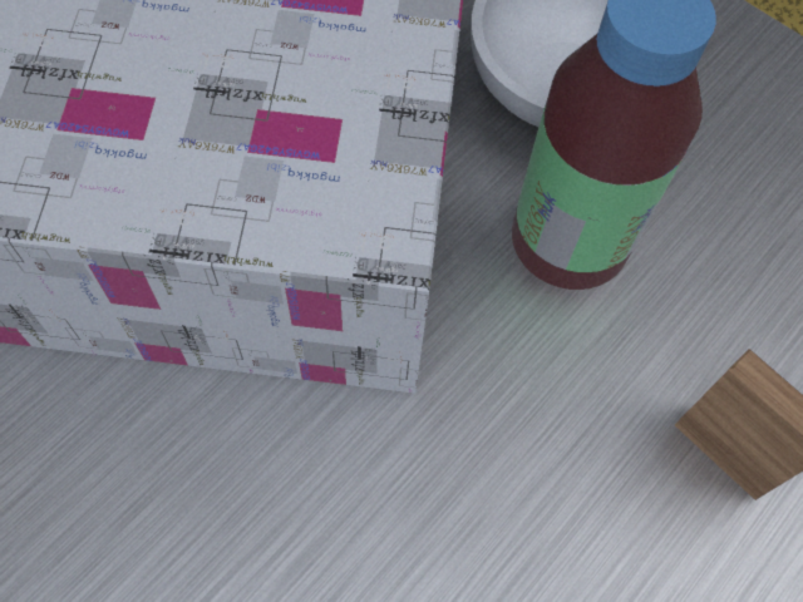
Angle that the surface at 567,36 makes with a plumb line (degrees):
62 deg
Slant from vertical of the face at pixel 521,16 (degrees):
46 deg
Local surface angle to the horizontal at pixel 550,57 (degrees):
0 deg
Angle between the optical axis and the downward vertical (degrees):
26 deg
